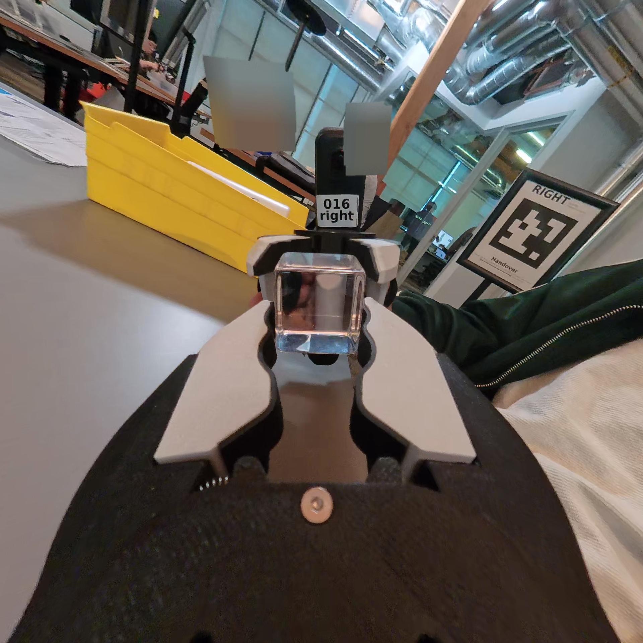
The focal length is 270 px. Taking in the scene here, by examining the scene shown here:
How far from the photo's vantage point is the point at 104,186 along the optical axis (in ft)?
1.08

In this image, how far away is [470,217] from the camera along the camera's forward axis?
13.124 ft

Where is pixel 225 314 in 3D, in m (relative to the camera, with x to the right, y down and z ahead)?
(-0.105, -0.007, 0.295)

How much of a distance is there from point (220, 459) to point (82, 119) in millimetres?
3554

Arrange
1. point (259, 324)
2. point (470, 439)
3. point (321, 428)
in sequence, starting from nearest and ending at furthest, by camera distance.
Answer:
point (470, 439), point (259, 324), point (321, 428)

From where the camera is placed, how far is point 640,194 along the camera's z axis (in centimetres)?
207.8

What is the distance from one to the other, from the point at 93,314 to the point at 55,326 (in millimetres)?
25

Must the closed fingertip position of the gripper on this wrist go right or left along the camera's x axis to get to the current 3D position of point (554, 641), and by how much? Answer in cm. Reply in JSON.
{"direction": "right", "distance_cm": 3.3}

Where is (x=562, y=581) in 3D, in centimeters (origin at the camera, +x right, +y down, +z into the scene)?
(3.9, 4.2, 4.4)

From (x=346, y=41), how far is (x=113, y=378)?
6.65 metres

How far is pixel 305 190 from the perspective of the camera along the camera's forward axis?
66.01 inches

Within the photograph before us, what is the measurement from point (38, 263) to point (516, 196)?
1.04 metres

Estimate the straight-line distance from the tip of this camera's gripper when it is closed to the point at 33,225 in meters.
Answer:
0.30

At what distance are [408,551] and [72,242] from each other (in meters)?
0.35

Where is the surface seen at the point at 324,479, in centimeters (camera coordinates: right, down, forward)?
(0.2, 11.6, 19.7)

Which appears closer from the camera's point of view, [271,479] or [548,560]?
[548,560]

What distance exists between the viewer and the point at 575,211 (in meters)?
0.74

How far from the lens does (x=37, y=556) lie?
10.6 centimetres

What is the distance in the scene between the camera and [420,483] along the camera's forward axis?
6.5cm

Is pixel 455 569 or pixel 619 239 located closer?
pixel 455 569

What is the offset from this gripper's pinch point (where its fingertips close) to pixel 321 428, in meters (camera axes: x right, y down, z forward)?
(0.001, 0.103, 0.090)

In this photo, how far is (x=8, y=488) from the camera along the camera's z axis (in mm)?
116

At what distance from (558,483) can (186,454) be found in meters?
0.29

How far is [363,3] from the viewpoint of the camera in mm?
3715

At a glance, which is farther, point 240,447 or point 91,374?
point 91,374

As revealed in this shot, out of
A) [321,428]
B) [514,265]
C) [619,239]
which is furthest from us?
[619,239]

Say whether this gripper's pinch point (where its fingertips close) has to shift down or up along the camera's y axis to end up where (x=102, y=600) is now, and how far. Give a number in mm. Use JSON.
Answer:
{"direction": "down", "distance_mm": 50}
